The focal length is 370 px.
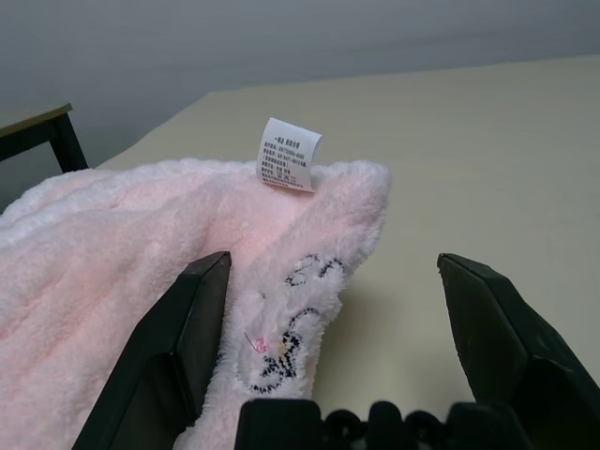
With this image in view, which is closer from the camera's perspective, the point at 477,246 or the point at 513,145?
the point at 477,246

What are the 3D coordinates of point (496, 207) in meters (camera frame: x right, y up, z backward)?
(0.154, 0.019, -0.290)

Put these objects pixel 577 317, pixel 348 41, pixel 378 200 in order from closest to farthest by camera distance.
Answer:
pixel 378 200
pixel 577 317
pixel 348 41

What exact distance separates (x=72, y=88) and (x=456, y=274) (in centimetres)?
139.3

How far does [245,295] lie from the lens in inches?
4.61

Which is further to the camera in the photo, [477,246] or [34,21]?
[34,21]

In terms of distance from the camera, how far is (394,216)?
0.294m

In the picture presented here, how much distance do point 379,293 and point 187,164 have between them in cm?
12.7

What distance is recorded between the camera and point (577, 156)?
14.38 inches

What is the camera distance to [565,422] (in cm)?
6.8

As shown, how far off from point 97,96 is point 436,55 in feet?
3.312

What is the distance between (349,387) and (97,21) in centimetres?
124.9

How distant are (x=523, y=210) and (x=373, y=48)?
769 millimetres

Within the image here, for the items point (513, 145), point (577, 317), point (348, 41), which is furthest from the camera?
point (348, 41)

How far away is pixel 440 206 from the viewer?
11.84 inches

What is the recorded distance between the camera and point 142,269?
12.8 cm

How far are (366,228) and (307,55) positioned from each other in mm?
953

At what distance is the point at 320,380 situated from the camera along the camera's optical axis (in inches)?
6.67

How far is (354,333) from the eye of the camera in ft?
0.628

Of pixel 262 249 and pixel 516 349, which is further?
pixel 262 249

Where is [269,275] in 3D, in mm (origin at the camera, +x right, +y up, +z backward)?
(-10, -14, -114)

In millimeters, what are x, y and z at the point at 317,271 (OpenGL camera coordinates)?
(5, -12, -107)

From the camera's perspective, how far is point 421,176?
35.7 centimetres
